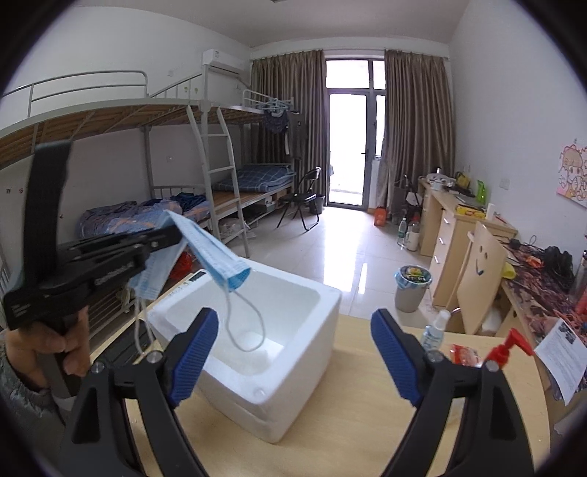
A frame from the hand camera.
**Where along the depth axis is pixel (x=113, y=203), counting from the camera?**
Close to 173.5 cm.

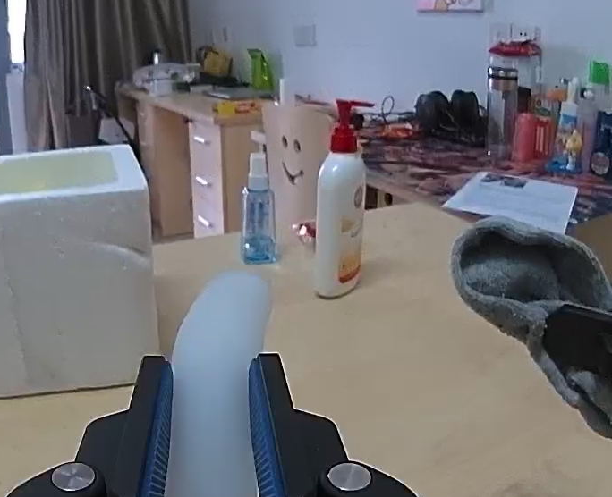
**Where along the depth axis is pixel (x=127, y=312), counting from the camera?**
Close to 38.5 cm.

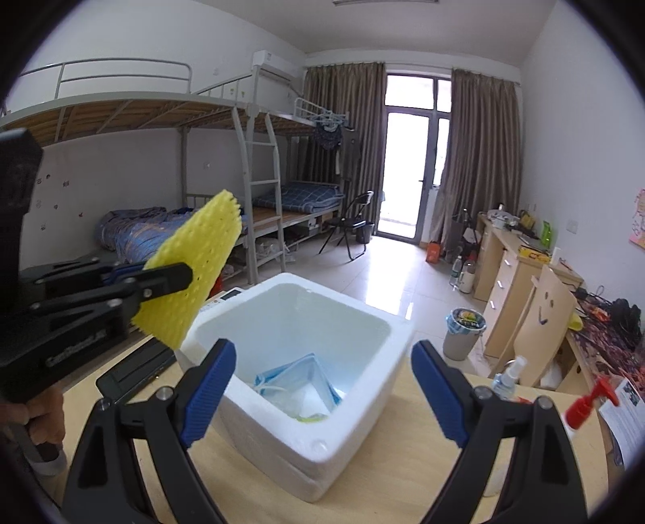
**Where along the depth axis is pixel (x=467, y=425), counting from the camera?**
Close to 6.2 cm.

